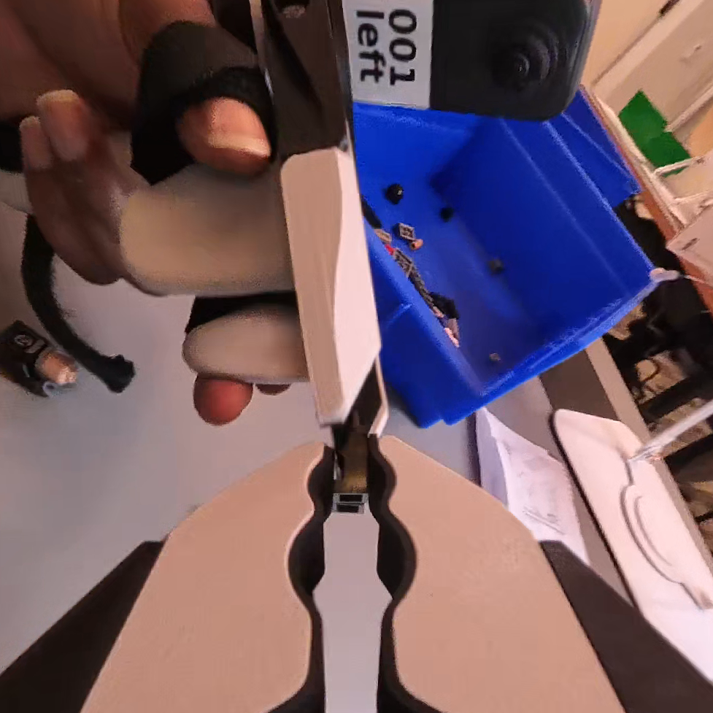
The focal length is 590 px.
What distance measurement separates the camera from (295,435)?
0.891ft

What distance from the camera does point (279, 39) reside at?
15.0cm

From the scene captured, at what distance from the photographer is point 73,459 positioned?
0.195 m

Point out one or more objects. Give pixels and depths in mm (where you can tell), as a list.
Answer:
- cable [40, 272]
- white tray [638, 541]: 430 mm

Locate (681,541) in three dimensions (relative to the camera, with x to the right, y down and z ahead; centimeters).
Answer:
(28.0, 16.7, 48.4)

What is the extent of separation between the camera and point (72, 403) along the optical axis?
0.209 metres

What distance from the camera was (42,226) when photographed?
190 mm

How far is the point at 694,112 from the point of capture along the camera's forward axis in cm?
507.1

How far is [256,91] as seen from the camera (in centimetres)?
15.0

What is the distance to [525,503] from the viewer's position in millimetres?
356

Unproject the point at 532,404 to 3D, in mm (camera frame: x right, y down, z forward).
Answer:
(137, 46, 462)
